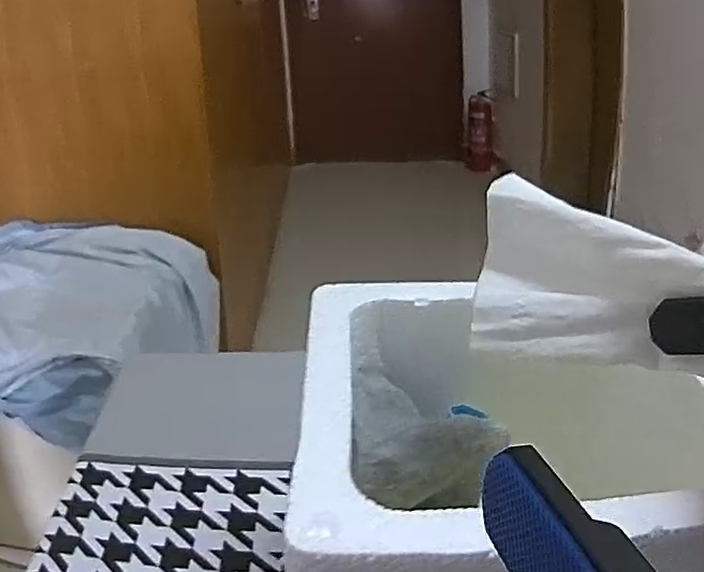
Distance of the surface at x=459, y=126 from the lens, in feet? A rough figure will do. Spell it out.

Thirteen feet.

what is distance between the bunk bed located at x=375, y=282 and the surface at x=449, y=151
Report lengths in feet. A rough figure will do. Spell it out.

No bunk bed in view.

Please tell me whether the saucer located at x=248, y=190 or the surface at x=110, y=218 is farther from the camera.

Not in the image.

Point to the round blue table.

No round blue table in view.

